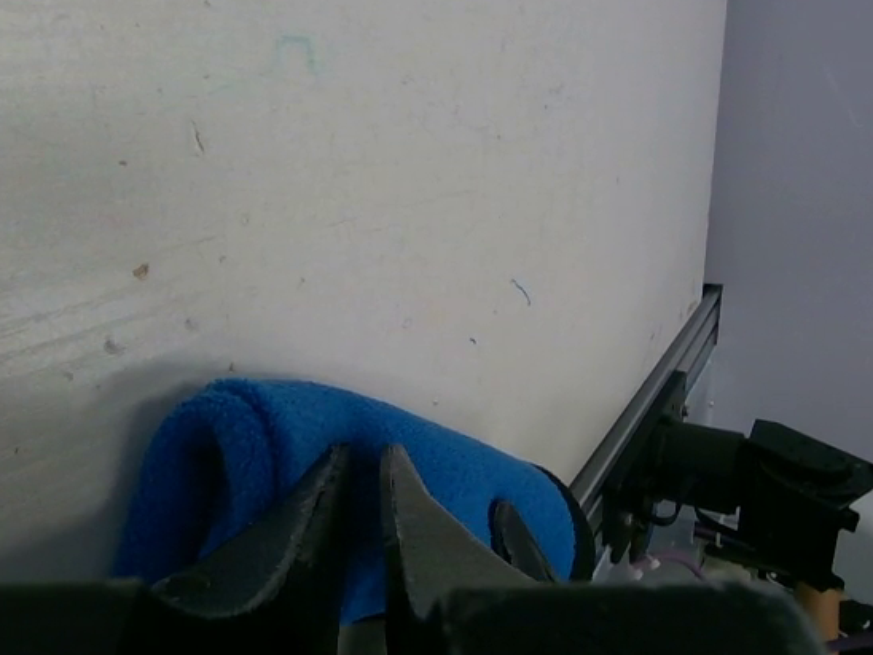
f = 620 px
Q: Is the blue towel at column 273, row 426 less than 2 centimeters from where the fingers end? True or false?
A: false
